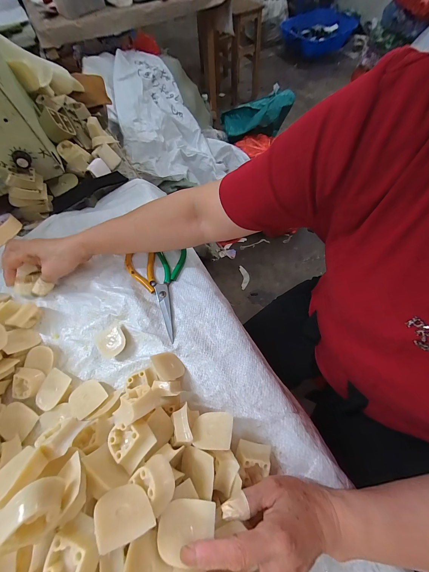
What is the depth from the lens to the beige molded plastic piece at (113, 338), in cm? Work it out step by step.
Edge pixels: (113, 322), (113, 358)
Real size parallel to the image plane ≈ 5.1 cm
Size in pixels = 358 − 322 = 36 px
Focal length ≈ 230 px
Depth = focal length × real size ÷ size in pixels = 230 × 5.1 ÷ 36 = 32.6 cm
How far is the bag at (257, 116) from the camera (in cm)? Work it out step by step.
Edge pixels: (222, 129), (295, 99)
Real size parallel to the image plane ≈ 40.1 cm
Size in pixels = √((295 − 222)² + (129 − 99)²) = 79 px
Depth = focal length × real size ÷ size in pixels = 230 × 40.1 ÷ 79 = 116.7 cm
